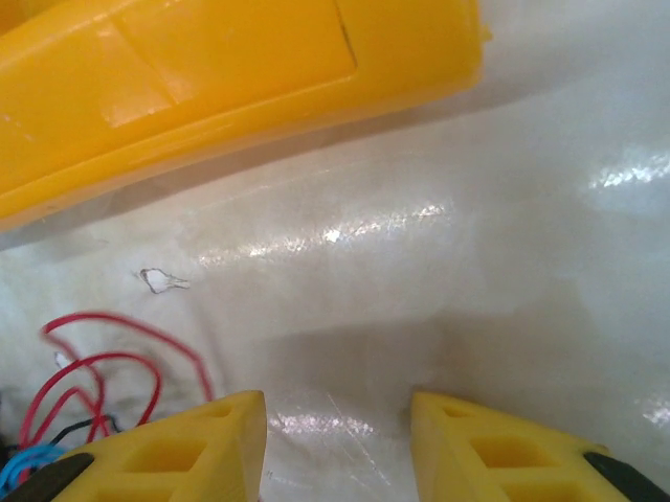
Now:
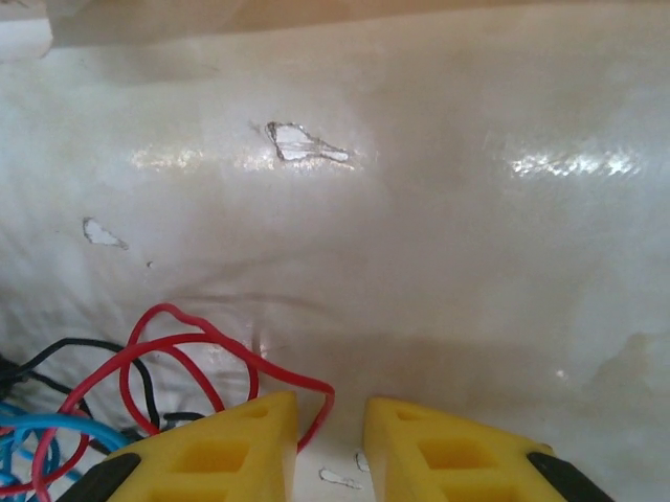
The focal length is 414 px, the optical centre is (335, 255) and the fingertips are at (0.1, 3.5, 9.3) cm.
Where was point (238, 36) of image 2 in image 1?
[112, 218]
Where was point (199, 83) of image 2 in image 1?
[98, 251]
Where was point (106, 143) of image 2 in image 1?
[55, 300]
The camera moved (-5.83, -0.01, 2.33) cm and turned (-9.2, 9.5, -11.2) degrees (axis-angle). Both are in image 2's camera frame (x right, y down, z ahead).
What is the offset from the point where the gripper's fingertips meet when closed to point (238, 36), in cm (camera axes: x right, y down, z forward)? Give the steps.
Same point in image 1: (112, 218)
Lens distortion: small
Corrected for the turn = (112, 218) rotated by (9.2, -9.5, 11.2) degrees = (24, 84)
Parallax in x = 24 - 238 = -214 px
Pixels from centre = 24 - 335 = -311 px
Depth = (focal length · move right - pixels from centre · move ahead) / parallax = (414 · (-5.83) - (-311) · 2.33) / (-214) = (-2413.62 - (-724.63)) / (-214) = -1688.99 / (-214) = 7.9 cm
Right of the camera = (x - centre x) · depth / focal length = (238 - 335) · 7.9 / 414 = -1.9 cm
Down from the camera = (y - centre y) · depth / focal length = (36 - 255) · 7.9 / 414 = -4.2 cm
Offset = (right, down, depth) - fingertips = (-1.9, -4.2, 7.9) - (0.1, 3.5, 9.3) = (-2.0, -7.7, -1.4) cm
Between the fingers? no
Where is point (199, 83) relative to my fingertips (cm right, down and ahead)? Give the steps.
Same point in image 1: (98, 251)
Lens distortion: small
Corrected for the turn = (98, 251) rotated by (9.2, -9.5, 11.2) degrees = (2, 119)
Parallax in x = 2 - 199 = -197 px
Pixels from centre = 2 - 335 = -333 px
Depth = (focal length · move right - pixels from centre · move ahead) / parallax = (414 · (-5.83) - (-333) · 2.33) / (-197) = (-2413.62 - (-775.89)) / (-197) = -1637.73 / (-197) = 8.3 cm
Right of the camera = (x - centre x) · depth / focal length = (199 - 335) · 8.3 / 414 = -2.7 cm
Down from the camera = (y - centre y) · depth / focal length = (83 - 255) · 8.3 / 414 = -3.4 cm
Offset = (right, down, depth) - fingertips = (-2.7, -3.4, 8.3) - (0.1, 3.5, 9.3) = (-2.8, -6.9, -1.0) cm
Between the fingers? no
